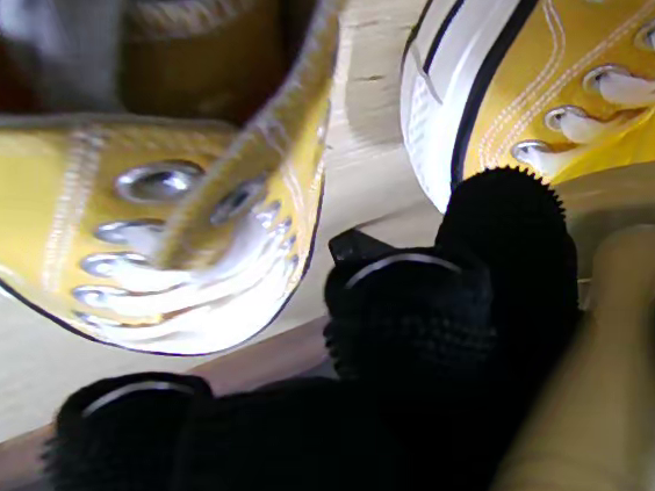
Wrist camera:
Compute the depth of the surface at (191, 200) in camera coordinates. Use cm. Roughly is fine. Leave out the unit.
10
From where this photo was taken, how far away is the surface at (566, 156)? Use cm. Roughly is fine. Leave out the unit.
17
How far is the surface at (606, 374) from where the picture was taken? Use cm. Roughly is fine. Leave out the unit.
7
Quick one: depth of the surface at (407, 275)? Use cm. Roughly is fine. Leave out the unit.
7
What's the camera's distance to the surface at (365, 194)? Use cm. Roughly is fine. Leave out the unit.
28
